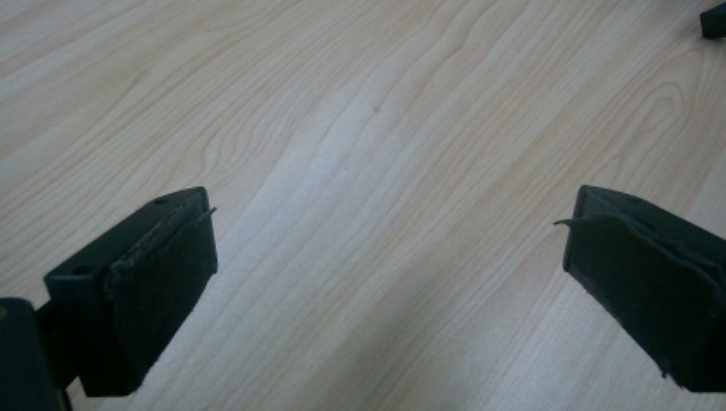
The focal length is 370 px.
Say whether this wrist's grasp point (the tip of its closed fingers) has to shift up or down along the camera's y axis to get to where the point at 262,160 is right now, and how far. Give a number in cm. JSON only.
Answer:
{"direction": "up", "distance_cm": 2.5}

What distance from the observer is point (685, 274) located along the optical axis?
61mm

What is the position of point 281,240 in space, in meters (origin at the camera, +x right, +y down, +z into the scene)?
(-0.037, 0.016, 0.170)

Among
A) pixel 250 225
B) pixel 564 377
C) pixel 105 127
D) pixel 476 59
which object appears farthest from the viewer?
pixel 476 59

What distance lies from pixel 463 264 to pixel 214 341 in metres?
0.110

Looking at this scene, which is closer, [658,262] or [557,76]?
[658,262]

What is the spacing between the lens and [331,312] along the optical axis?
0.156m

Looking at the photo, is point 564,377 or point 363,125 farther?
point 363,125

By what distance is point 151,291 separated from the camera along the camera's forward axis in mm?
66

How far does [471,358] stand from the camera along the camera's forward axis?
5.83 inches

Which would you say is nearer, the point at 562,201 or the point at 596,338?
the point at 596,338

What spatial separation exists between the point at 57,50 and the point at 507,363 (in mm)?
300

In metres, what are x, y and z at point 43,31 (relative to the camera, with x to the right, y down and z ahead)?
(-0.200, -0.109, 0.231)

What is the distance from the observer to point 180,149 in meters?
0.192

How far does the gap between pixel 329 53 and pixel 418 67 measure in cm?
5.4

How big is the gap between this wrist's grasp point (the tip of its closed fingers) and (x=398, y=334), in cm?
6.5

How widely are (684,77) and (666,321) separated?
0.222 meters

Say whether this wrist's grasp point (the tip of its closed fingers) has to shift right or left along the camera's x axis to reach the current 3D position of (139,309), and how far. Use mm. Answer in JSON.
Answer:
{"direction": "left", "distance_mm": 48}

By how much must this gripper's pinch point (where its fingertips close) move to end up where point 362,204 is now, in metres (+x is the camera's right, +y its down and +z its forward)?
(-0.010, -0.003, 0.066)

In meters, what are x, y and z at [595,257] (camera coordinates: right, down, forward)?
(0.051, 0.011, 0.081)

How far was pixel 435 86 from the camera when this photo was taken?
0.211m

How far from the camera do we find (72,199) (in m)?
0.179

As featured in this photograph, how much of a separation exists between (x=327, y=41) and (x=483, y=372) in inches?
7.78

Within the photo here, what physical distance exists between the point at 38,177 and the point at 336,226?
153mm

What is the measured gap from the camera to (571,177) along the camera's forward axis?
18.5 centimetres

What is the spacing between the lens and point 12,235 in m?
0.171

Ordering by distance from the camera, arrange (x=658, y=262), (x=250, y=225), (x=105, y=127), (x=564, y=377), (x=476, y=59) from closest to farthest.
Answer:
1. (x=658, y=262)
2. (x=564, y=377)
3. (x=250, y=225)
4. (x=105, y=127)
5. (x=476, y=59)
